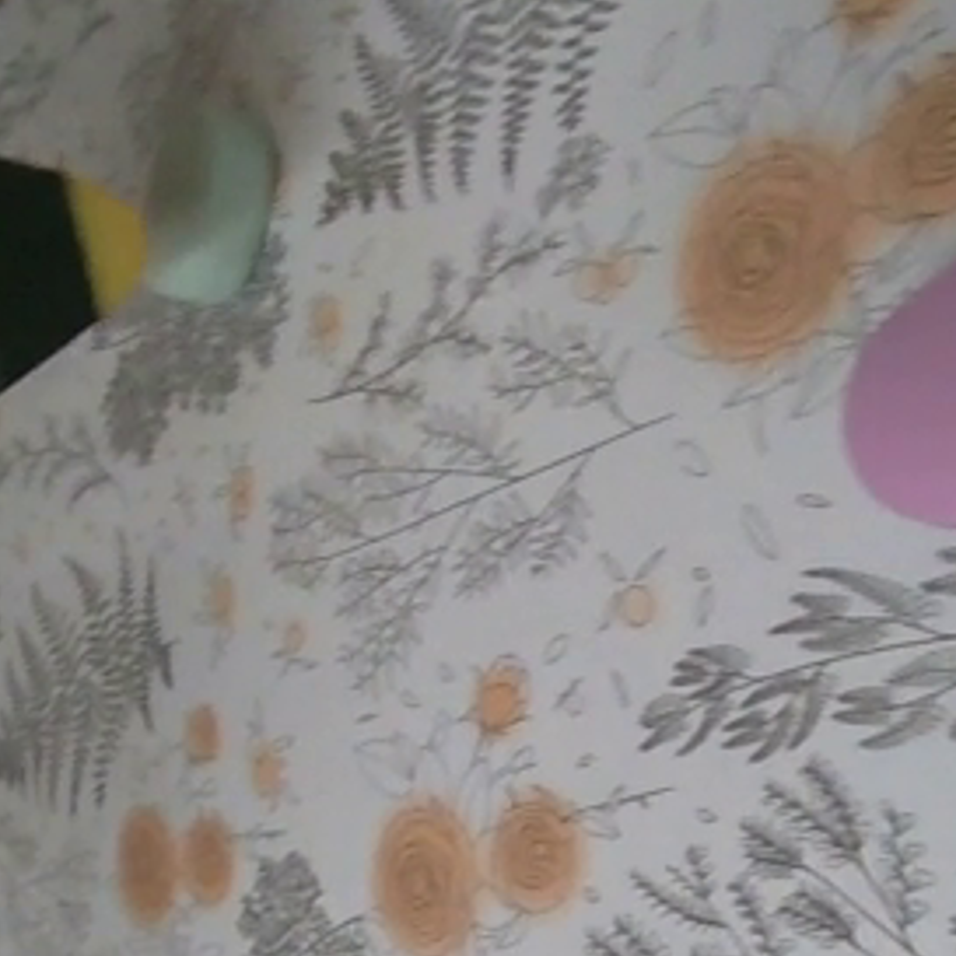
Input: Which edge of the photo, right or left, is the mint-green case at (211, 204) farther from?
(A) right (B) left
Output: A
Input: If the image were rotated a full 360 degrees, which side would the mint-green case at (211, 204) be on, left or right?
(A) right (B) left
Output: B
